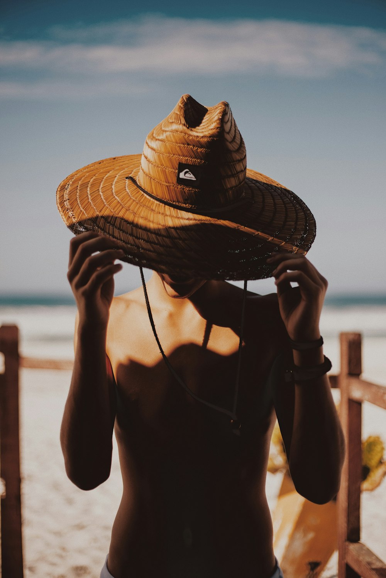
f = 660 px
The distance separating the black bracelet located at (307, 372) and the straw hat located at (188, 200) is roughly 0.327 meters.
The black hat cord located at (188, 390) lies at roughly 1.099 meters from the camera.
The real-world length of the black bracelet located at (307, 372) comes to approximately 0.077 meters.
